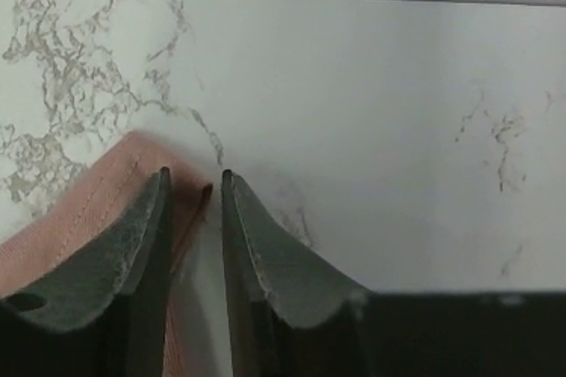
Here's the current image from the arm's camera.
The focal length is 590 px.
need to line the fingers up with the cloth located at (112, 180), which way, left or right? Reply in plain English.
I'd say left.
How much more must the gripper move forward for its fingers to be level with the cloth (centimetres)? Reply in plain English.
Something like 0.7 centimeters.
